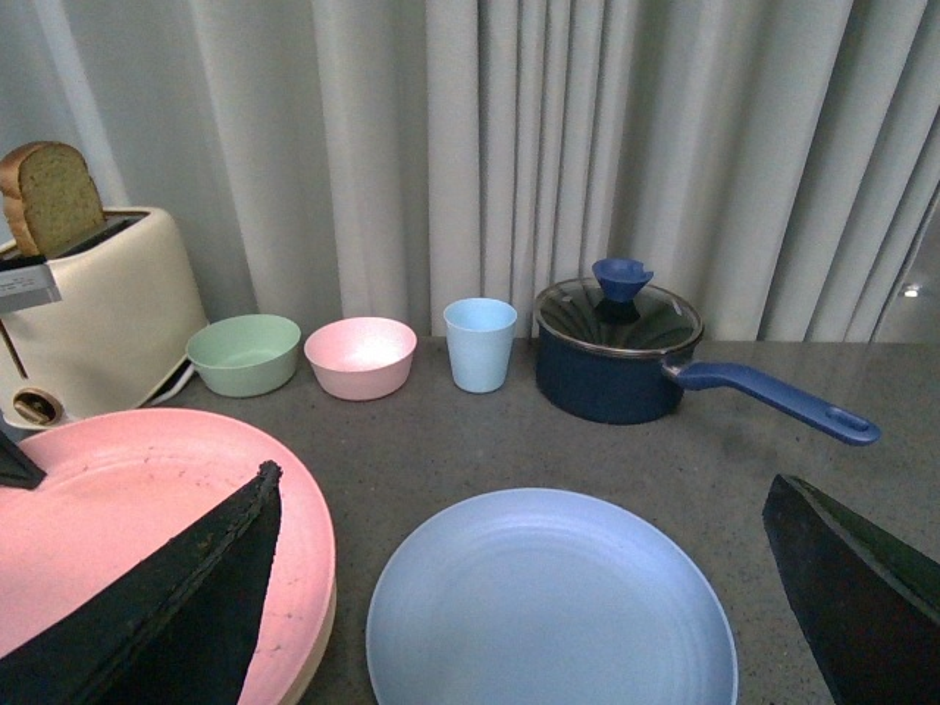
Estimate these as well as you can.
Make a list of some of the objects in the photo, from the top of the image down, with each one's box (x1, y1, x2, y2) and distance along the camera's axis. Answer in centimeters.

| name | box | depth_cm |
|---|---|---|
| gray curtain | [0, 0, 940, 341] | 60.8 |
| bread slice | [0, 141, 104, 257] | 53.6 |
| cream toaster | [0, 209, 207, 430] | 53.1 |
| dark blue saucepan | [535, 258, 880, 445] | 53.1 |
| light blue cup | [444, 298, 517, 394] | 59.9 |
| green bowl | [187, 314, 301, 398] | 65.8 |
| pink bowl | [304, 317, 417, 401] | 65.5 |
| pink round container | [0, 408, 336, 705] | 38.6 |
| light blue plate | [366, 489, 737, 705] | 39.4 |

